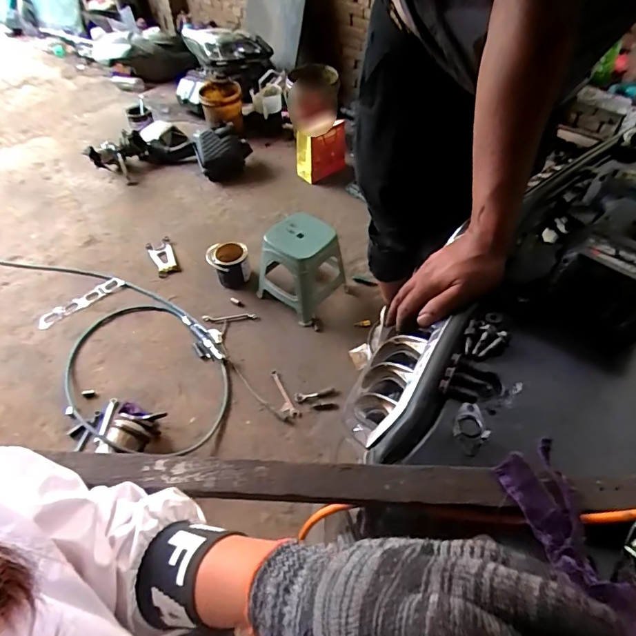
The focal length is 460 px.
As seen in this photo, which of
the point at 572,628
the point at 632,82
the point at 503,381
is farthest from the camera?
the point at 632,82

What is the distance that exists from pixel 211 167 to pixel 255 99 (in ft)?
1.909

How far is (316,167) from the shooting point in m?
2.508

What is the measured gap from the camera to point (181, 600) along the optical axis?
0.296 meters

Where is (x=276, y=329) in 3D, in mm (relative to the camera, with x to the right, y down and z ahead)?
(-168, 47, 1867)

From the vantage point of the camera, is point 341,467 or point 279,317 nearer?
point 341,467

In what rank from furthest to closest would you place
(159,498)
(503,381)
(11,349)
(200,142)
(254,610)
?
(200,142) > (11,349) > (503,381) > (159,498) > (254,610)

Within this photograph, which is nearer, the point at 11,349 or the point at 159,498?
the point at 159,498

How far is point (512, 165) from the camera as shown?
49.7 centimetres

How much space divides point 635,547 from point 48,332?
1989 millimetres

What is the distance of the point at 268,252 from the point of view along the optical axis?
1826 millimetres

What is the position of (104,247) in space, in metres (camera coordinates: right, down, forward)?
(-0.992, -0.325, 2.123)

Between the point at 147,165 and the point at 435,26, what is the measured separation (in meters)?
2.341

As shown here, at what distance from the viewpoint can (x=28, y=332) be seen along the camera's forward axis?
185.4cm

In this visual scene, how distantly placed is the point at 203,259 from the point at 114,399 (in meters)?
0.720

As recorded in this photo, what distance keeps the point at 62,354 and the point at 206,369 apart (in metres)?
0.556

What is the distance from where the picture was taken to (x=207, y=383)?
172.8 cm

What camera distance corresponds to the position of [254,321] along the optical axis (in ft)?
6.232

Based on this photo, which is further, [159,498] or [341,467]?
[341,467]

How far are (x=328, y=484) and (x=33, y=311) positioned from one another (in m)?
1.993

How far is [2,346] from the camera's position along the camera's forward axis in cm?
181.9

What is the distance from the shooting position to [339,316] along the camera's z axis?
75.23 inches

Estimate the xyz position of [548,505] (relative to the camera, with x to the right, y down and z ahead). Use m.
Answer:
(0.187, 0.152, 0.371)
